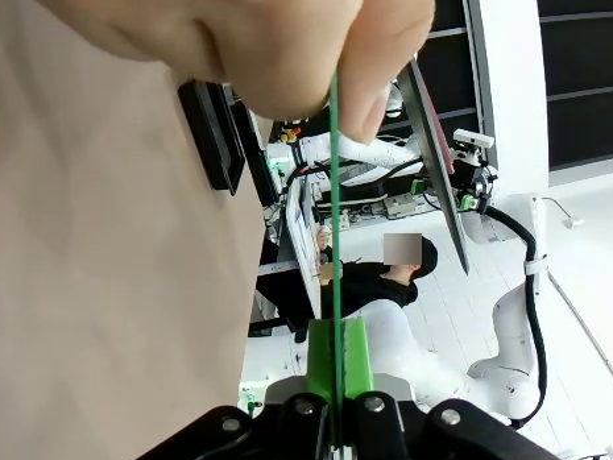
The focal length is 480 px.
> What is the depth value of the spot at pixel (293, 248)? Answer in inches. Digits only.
80.9
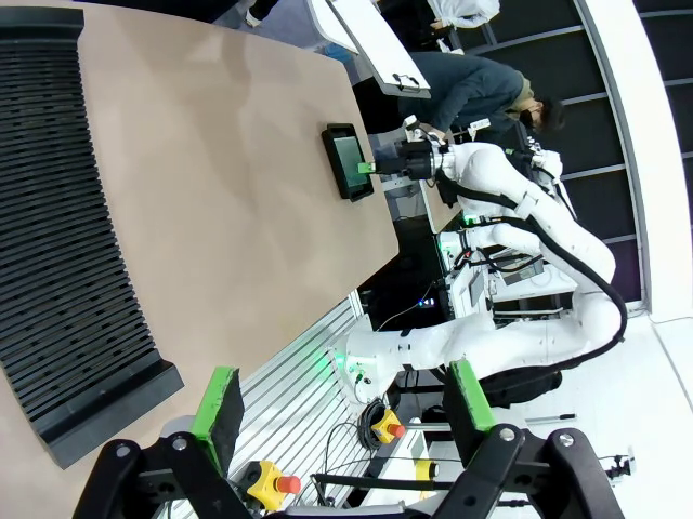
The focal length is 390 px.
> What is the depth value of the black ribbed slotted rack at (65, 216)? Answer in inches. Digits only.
13.1
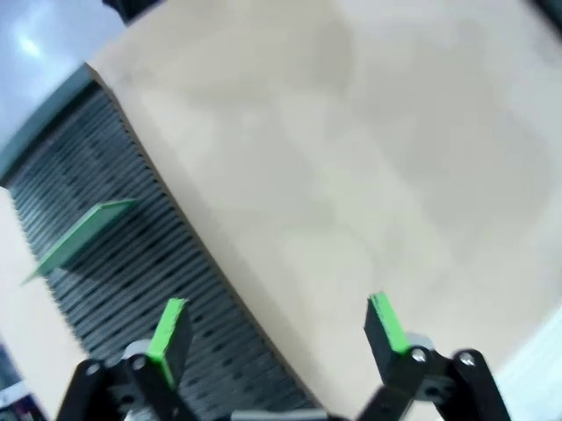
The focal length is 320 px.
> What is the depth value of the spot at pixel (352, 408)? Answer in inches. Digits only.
11.3
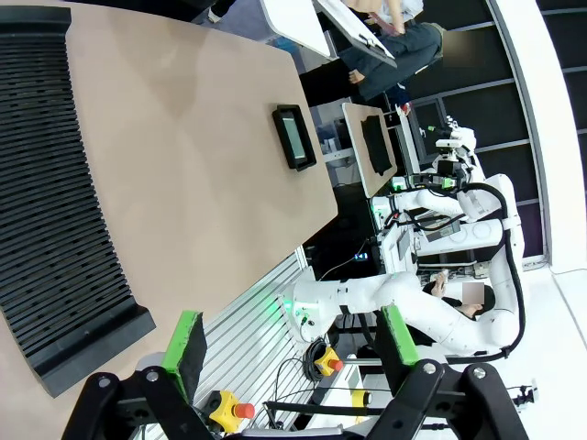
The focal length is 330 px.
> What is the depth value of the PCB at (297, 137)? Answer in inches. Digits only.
37.5
